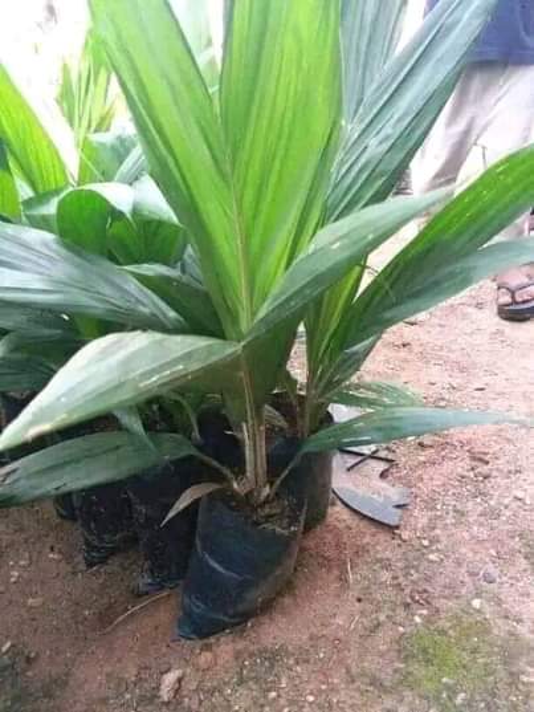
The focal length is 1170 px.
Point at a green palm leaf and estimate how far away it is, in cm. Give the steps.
Position in the image: (400, 427)
Opposite edges: (305, 443), (530, 422)
Span in pixels = sqrt((530 - 305)**2 + (443 - 422)**2) = 226 px
Real span ~ 28.9 cm
Depth = focal length * real span / span in pixels = 1170 * 28.9 / 226 = 149.6 cm
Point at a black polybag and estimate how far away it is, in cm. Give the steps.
Position in the image: (235, 566)
Opposite edges: (186, 637), (289, 501)
Span in pixels = sqrt((289 - 186)**2 + (637 - 501)**2) = 171 px
Real span ~ 22.6 cm
Depth = focal length * real span / span in pixels = 1170 * 22.6 / 171 = 154.6 cm
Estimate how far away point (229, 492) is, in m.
1.577
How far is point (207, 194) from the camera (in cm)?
123.8
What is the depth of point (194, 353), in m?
1.134
